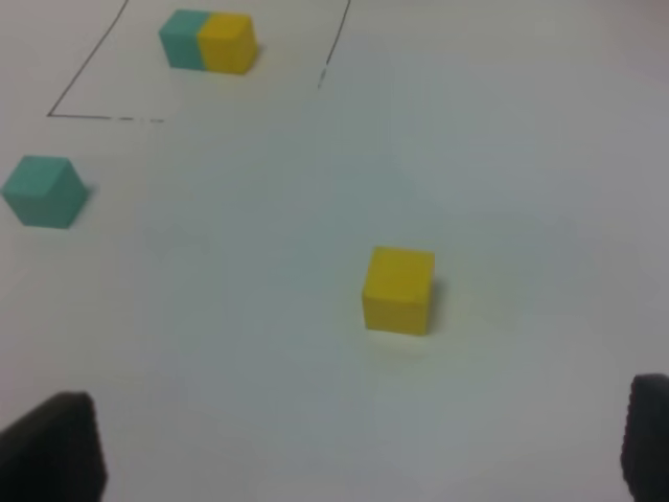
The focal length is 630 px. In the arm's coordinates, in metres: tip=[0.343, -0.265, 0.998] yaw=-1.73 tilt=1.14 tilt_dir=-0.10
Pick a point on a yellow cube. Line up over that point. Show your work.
Yellow cube: pixel (397, 290)
Going straight down, the gripper lands: below the image
Gap right in the image ≈ 0.019 m
Gap up in the image ≈ 0.183 m
Image right, in the arm's axes = (cos(yaw), sin(yaw)) = (cos(-1.73), sin(-1.73)) = (-0.159, -0.987)
Image up, in the arm's axes = (-sin(yaw), cos(yaw)) = (0.987, -0.159)
Move = gap right · image right + gap up · image up = 0.019 · (-0.159, -0.987) + 0.183 · (0.987, -0.159) = (0.178, -0.048) m
Target = tip + move = (0.343, -0.265) + (0.178, -0.048) = (0.521, -0.313) m
Distance to move = √(0.178² + (-0.048)²) = 0.184 m
Lined up before the move (within 0.02 m)? 0.184 ≥ 0.02, so no
